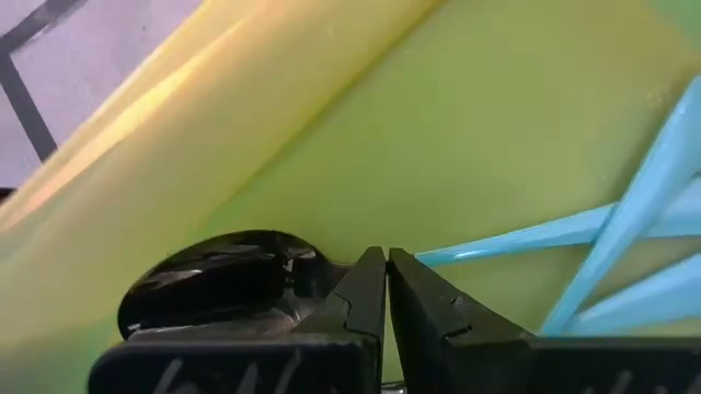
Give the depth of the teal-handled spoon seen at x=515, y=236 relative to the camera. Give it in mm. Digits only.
117
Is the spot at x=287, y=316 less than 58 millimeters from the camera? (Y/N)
N
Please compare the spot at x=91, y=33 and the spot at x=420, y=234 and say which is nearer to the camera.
spot at x=420, y=234
